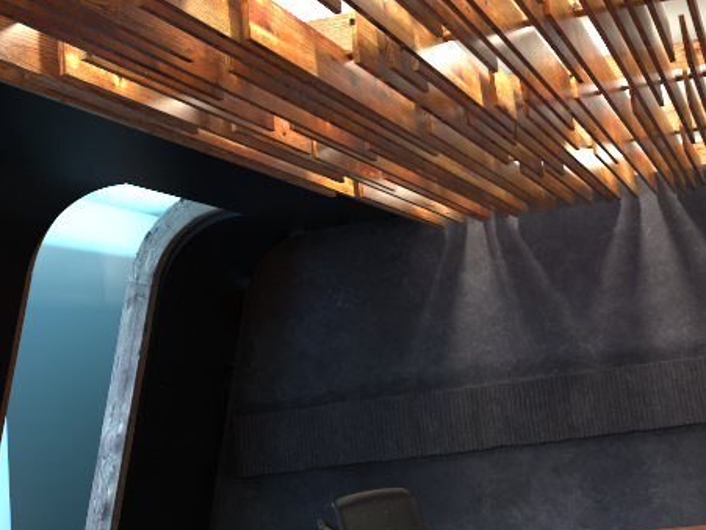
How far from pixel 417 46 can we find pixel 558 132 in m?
2.10

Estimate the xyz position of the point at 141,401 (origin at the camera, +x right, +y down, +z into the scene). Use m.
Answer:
(-1.41, 0.88, 9.59)

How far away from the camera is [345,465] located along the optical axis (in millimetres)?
10745

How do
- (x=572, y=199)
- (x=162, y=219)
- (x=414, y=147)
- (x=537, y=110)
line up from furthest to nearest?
(x=572, y=199) > (x=162, y=219) > (x=414, y=147) > (x=537, y=110)

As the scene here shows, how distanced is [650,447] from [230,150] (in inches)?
187

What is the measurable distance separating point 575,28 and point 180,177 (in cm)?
306

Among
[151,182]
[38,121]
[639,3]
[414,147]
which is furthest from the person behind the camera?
[151,182]

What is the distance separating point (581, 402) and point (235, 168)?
3.74m

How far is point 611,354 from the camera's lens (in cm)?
1019

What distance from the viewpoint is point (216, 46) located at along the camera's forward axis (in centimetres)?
471

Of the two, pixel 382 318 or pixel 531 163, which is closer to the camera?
pixel 531 163

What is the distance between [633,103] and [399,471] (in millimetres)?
4580

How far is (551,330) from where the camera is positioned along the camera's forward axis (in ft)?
33.9

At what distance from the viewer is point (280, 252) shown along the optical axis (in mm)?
11008

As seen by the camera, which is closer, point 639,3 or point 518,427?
point 639,3

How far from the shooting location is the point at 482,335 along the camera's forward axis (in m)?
10.5

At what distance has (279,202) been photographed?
9103 millimetres

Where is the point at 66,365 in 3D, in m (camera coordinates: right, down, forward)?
(-2.15, 0.72, 10.72)

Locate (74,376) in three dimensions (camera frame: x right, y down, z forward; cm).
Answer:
(-211, 81, 1082)

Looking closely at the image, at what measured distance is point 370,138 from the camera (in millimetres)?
6686

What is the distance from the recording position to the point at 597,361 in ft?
33.5

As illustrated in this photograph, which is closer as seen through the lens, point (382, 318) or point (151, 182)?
point (151, 182)

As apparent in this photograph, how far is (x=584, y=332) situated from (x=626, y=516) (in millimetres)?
1291
